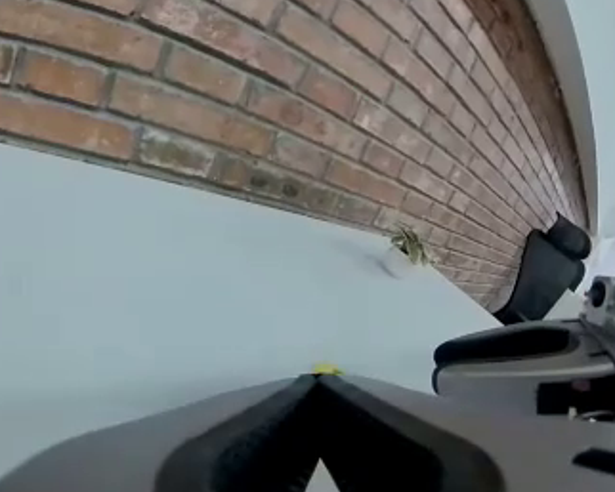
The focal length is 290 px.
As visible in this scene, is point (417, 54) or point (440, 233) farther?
point (440, 233)

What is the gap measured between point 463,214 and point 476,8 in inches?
21.97

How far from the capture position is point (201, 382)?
160mm

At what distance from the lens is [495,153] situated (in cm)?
72.5

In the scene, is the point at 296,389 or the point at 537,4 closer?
the point at 296,389

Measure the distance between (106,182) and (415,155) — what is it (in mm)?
565

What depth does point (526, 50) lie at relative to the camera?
561mm

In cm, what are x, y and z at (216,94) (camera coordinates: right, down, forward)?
(-12.3, -20.4, 34.7)

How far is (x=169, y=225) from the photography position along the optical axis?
28.9cm

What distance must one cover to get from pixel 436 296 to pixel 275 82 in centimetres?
42.2

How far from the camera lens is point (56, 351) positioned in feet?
0.41

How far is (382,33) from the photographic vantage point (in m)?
0.40

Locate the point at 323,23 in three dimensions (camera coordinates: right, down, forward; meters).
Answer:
(0.023, -0.326, 0.352)

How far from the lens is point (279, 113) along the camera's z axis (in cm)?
40.2

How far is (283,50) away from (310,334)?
1.214ft

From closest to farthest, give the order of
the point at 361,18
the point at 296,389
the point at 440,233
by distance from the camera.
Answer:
1. the point at 296,389
2. the point at 361,18
3. the point at 440,233

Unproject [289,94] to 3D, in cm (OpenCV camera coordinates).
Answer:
(-2.7, -22.5, 39.1)

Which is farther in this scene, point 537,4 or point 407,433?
point 537,4

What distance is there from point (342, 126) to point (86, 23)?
0.40m

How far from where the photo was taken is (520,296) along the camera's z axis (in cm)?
120.8

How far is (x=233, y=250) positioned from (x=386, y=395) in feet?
0.81

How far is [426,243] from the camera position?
0.78 m

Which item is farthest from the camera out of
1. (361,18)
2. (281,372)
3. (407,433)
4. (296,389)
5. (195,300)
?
(361,18)
